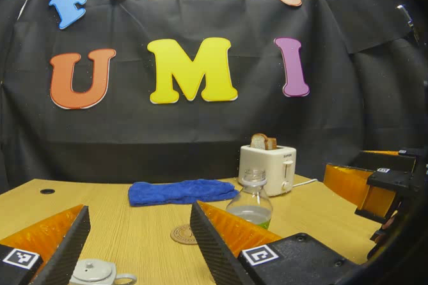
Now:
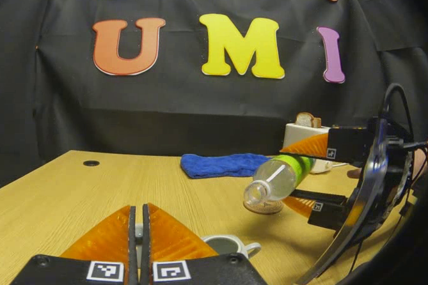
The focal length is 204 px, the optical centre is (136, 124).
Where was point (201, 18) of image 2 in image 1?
[150, 45]
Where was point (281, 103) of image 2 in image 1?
[235, 125]
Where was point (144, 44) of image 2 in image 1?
[96, 76]
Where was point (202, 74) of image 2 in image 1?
[151, 103]
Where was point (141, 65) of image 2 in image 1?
[93, 98]
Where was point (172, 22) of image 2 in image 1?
[122, 51]
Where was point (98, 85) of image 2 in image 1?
[54, 119]
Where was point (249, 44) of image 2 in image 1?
[198, 67]
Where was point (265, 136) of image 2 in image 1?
[219, 161]
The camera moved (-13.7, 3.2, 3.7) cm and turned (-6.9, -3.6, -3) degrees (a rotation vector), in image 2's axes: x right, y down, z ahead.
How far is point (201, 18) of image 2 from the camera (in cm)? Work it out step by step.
Same point in image 1: (150, 45)
Lens distortion: too large to triangulate
Depth ≈ 68.8 cm
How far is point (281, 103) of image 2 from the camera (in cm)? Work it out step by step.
Same point in image 1: (235, 125)
Lens distortion: too large to triangulate
Depth ≈ 63.9 cm
